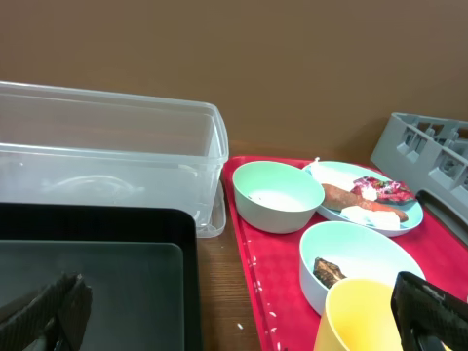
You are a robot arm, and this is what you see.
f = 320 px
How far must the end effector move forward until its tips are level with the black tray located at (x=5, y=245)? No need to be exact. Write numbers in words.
seventeen centimetres
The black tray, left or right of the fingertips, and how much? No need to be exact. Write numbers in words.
left twenty-three centimetres
